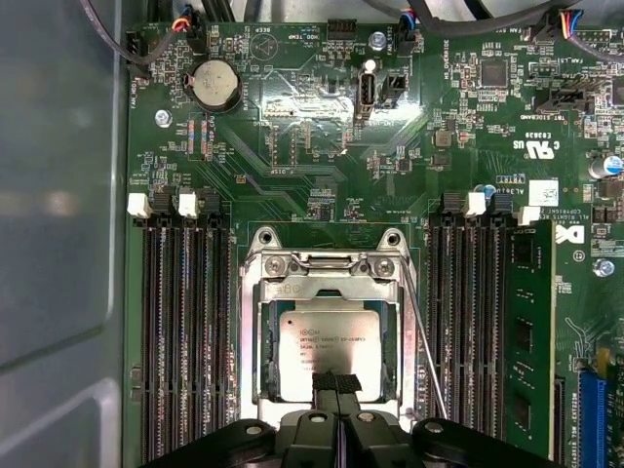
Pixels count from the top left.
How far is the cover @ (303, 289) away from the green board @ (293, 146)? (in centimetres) 6.2 cm
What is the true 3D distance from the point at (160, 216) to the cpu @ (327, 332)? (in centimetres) 8.3 cm
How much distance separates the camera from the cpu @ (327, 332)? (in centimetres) 16.0 cm
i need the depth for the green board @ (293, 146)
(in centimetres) 17.0 cm
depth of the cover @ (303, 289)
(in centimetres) 16.3 cm
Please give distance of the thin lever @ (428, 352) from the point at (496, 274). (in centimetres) 4.5 cm
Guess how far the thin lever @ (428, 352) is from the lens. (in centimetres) 16.7 cm
